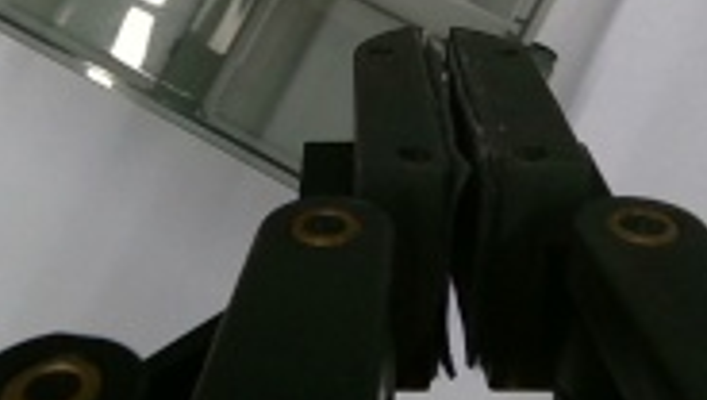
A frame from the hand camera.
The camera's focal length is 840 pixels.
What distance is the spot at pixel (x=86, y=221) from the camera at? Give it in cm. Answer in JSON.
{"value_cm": 21.8}

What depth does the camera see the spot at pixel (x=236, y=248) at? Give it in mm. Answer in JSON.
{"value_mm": 216}

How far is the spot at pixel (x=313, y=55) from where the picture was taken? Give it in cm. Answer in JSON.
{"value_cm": 21.4}

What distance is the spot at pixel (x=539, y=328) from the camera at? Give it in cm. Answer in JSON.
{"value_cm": 8.5}

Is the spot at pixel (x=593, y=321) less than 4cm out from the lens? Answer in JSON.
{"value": false}

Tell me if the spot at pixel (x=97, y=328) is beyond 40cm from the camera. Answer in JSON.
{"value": false}

